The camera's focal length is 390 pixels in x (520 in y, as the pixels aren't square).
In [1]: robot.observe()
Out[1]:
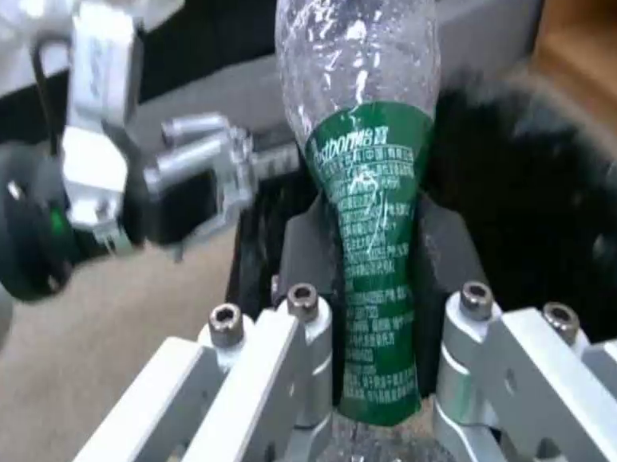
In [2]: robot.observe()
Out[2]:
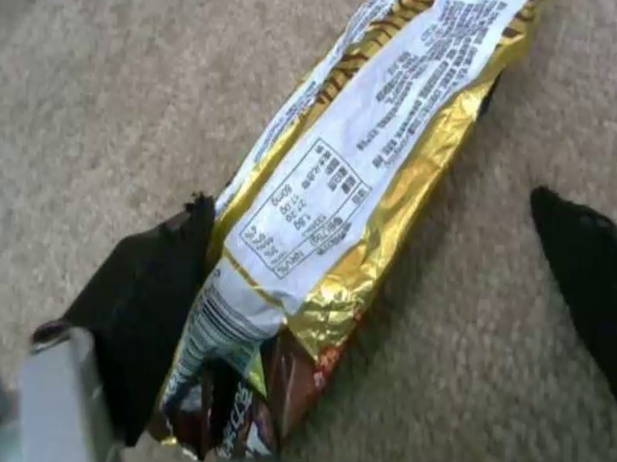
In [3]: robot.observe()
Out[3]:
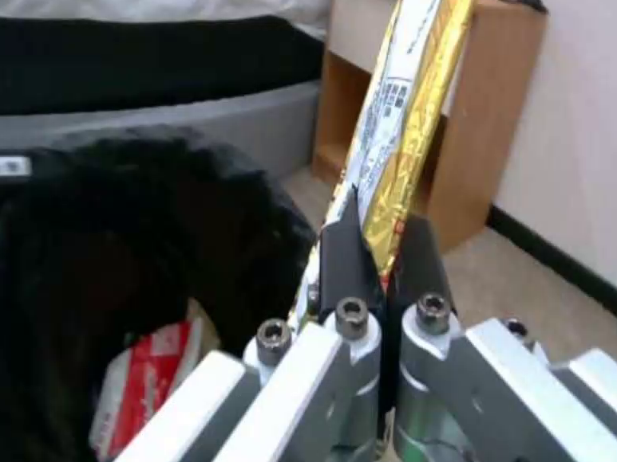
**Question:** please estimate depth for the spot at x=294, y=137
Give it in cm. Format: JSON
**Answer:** {"value_cm": 107.8}

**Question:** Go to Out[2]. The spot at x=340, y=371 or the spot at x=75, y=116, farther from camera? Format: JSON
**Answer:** {"value": "spot at x=75, y=116"}

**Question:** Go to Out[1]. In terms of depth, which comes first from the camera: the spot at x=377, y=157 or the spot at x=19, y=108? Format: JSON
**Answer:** {"value": "spot at x=377, y=157"}

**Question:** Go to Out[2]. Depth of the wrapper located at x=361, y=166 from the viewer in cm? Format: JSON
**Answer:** {"value_cm": 11.9}

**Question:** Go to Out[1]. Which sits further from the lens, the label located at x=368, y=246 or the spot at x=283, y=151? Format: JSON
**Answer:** {"value": "spot at x=283, y=151"}

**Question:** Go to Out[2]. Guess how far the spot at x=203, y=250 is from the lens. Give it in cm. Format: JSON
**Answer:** {"value_cm": 12.4}

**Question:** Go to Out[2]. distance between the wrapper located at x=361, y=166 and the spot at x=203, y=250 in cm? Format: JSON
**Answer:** {"value_cm": 5.3}

